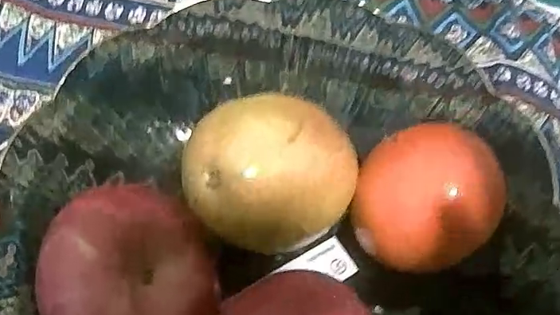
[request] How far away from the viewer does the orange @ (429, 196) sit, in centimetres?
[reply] Roughly 17.9 cm.
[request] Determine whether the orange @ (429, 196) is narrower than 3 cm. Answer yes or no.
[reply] No.
